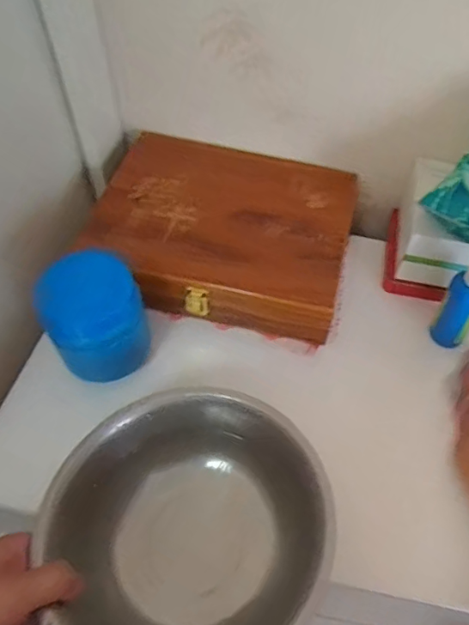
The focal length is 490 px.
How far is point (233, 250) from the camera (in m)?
0.53
